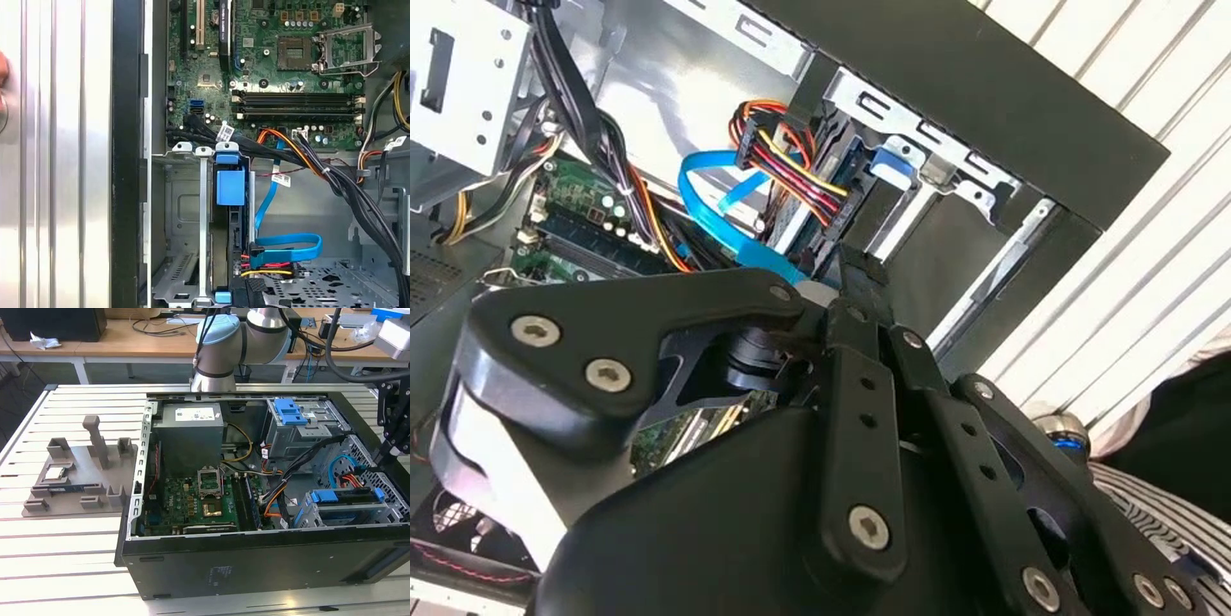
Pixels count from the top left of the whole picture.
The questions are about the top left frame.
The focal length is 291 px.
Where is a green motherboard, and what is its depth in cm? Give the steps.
Location: (288, 66)
Opposite edges: (168, 72), (360, 75)
Apparent size = √((360 − 168)² + (75 − 72)²) = 192 px
Real size ≈ 23.8 cm
Distance from the camera = focal length × real size ÷ apparent size = 291 × 23.8 ÷ 192 = 36.1 cm
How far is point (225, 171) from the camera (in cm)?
22.1
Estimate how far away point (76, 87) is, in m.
0.382
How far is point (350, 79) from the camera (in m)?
0.350
